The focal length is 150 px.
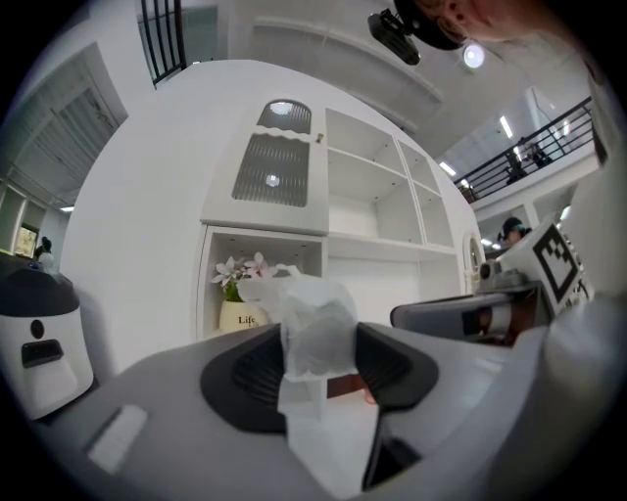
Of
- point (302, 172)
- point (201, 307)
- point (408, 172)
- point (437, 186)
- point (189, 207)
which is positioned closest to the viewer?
point (201, 307)

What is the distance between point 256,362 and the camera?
0.175 feet

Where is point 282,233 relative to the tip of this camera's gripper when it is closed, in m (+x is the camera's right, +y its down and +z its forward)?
(-0.085, -0.093, 0.226)

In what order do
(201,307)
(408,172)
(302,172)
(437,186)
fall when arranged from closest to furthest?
(201,307) → (302,172) → (408,172) → (437,186)

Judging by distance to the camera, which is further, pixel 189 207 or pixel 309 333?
pixel 189 207

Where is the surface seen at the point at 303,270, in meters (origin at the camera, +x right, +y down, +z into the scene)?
(-0.047, 0.076, 0.542)

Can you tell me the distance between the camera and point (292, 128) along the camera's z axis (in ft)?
1.34

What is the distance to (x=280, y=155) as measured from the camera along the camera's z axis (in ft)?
1.23

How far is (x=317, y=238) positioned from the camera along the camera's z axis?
0.36 m

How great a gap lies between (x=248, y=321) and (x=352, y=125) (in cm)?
92.1

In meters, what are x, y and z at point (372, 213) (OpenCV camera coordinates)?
(0.306, -0.197, 0.755)

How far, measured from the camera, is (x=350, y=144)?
28.23 inches

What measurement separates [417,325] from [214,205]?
1.308 feet

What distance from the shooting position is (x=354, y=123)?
59.6cm

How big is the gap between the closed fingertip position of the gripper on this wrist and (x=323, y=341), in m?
0.03

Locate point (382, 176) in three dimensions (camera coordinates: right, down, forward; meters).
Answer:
(0.285, -0.317, 0.563)

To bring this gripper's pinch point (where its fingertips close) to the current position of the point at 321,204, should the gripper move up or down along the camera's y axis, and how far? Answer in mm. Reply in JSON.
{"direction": "up", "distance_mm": 169}

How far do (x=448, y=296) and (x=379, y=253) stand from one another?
47.4 centimetres

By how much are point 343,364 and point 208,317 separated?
319 millimetres

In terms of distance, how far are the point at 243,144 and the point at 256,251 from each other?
325mm

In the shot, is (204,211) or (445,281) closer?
(204,211)

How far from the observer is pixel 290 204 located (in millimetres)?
342

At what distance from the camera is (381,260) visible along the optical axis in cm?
70.1

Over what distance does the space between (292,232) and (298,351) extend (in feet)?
0.94

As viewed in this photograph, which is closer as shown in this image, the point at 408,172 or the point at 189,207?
the point at 189,207

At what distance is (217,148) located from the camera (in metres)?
0.57

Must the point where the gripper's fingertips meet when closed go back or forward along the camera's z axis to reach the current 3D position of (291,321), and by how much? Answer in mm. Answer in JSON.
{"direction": "back", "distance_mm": 32}
